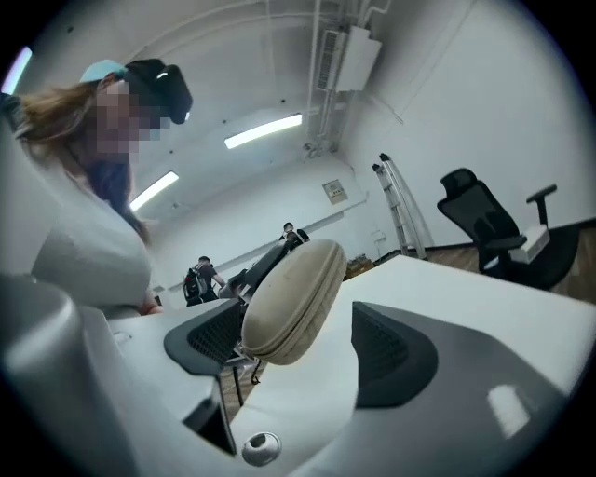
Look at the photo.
Please compute the straight-line distance between the surface at x=207, y=211 and the surface at x=203, y=238. A rough figure will do. Write numbers in words.
Answer: sixty-two centimetres
Is the surface at x=179, y=194 more than 400 centimetres from where the picture was taken?
Answer: no
Distance from camera: which is greater, the surface at x=203, y=238 or the surface at x=415, y=304?
Answer: the surface at x=203, y=238
